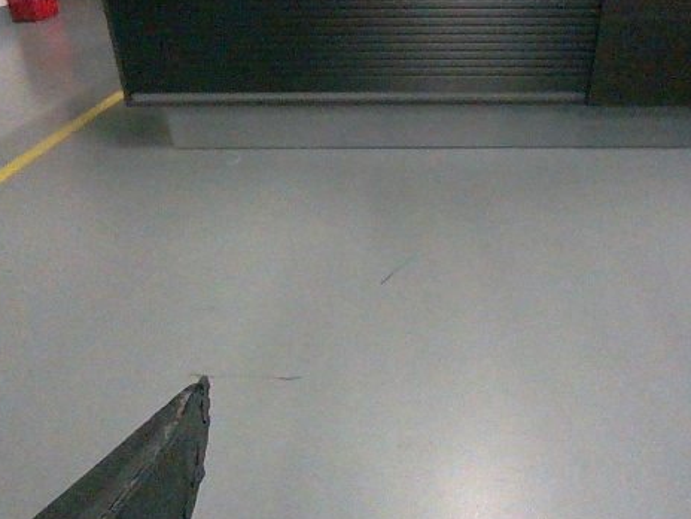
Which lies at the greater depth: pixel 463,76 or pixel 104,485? pixel 463,76
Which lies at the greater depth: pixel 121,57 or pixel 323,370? pixel 121,57
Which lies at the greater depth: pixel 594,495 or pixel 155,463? pixel 594,495
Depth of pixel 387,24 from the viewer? 156 cm
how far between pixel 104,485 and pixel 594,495 79 cm
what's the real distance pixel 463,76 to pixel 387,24 24 cm
